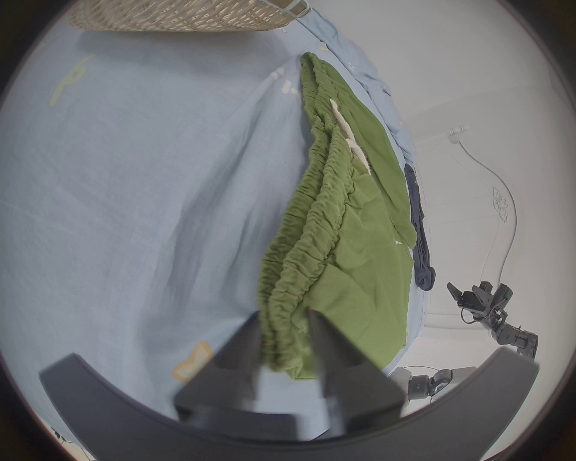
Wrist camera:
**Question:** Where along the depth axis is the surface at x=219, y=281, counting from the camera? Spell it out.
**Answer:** seventy-six millimetres

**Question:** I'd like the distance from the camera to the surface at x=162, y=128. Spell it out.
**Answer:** sixty-one millimetres

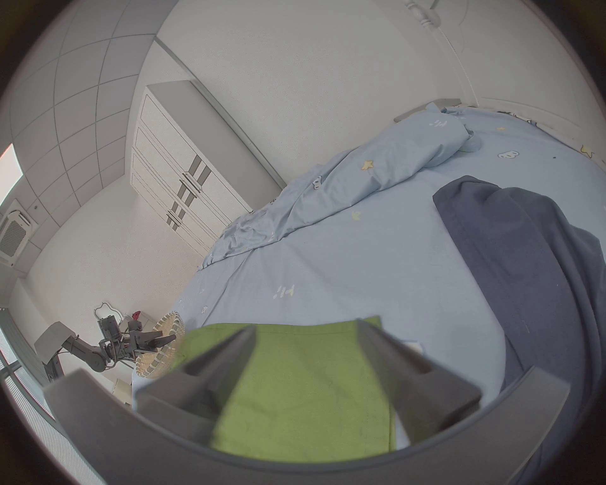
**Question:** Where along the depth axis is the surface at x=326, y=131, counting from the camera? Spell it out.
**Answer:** one thousand one hundred fifty-three millimetres

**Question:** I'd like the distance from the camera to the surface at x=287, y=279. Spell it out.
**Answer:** three hundred thirty-nine millimetres

